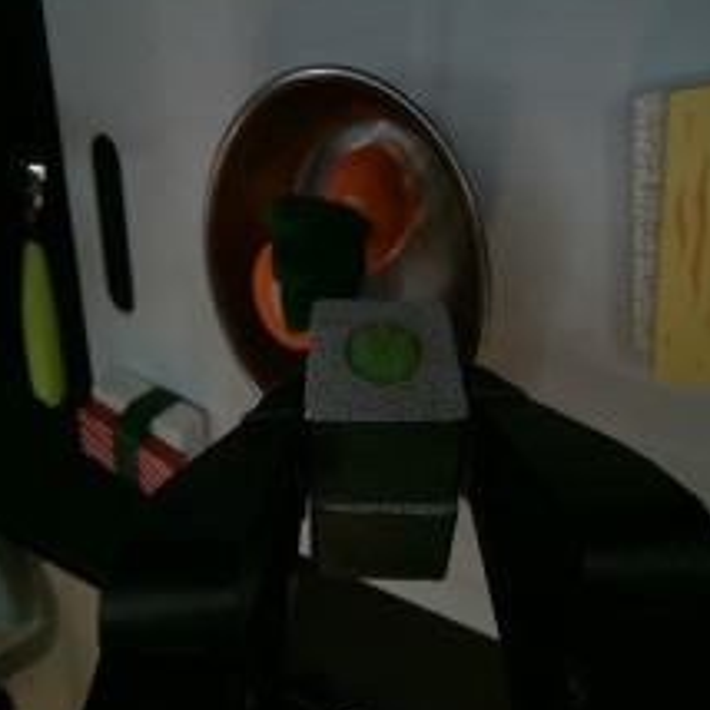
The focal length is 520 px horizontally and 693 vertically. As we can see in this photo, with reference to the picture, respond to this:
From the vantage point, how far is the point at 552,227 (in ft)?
0.709

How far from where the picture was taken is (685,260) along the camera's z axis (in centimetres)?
17.6

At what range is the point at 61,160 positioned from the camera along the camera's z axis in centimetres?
32.0

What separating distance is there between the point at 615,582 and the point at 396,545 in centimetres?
6.7

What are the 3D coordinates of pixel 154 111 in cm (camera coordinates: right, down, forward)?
(-11.0, -10.0, 28.0)

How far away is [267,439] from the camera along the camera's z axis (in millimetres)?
103

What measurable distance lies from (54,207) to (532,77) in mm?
297

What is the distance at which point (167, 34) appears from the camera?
26.3cm

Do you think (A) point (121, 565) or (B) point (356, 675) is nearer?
(A) point (121, 565)

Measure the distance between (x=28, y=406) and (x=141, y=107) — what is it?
0.764 feet

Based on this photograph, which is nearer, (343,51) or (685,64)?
(685,64)

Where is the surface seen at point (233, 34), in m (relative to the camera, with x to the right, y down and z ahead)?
(-0.059, -0.117, 0.248)

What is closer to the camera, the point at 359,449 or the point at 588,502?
the point at 588,502

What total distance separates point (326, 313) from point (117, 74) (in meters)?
0.222

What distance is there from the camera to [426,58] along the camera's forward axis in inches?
8.52

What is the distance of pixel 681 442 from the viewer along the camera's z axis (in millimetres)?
220

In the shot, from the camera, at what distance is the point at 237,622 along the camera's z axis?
71 mm

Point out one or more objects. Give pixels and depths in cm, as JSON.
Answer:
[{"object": "bowl", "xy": [449, 270], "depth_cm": 23.5}]
